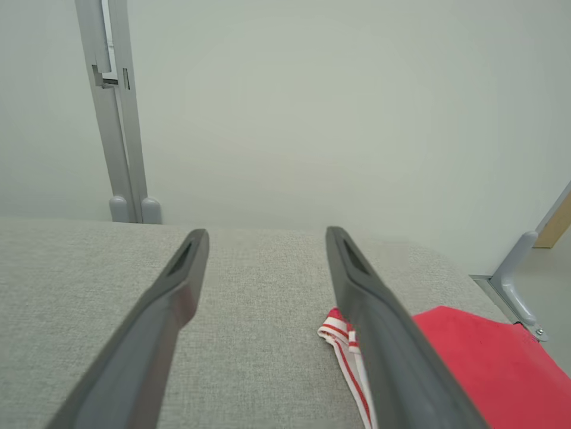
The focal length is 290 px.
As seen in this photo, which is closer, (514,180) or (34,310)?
(34,310)

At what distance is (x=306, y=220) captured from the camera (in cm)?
69.3

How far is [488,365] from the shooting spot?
0.712 ft

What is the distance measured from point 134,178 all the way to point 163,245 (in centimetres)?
34.6

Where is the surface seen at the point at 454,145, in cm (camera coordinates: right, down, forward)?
(34.3, -14.0, 62.8)

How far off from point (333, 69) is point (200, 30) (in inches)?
9.24

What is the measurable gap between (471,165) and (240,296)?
0.606 meters

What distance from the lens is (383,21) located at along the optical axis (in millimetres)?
493

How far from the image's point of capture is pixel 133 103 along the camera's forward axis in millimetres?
516

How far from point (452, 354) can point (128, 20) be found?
60.3cm

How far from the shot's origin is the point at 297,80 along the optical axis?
1.727 feet

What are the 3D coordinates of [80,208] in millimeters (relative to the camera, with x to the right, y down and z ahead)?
(-460, -14, 615)

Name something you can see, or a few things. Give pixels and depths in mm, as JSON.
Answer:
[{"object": "striped garment", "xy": [476, 358], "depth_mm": 219}]

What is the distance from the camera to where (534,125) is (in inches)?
24.44

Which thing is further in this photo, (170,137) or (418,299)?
(170,137)

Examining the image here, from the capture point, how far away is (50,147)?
21.07 inches

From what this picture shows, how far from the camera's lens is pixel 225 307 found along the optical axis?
0.263 m

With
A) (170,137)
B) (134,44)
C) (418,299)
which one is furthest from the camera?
(170,137)
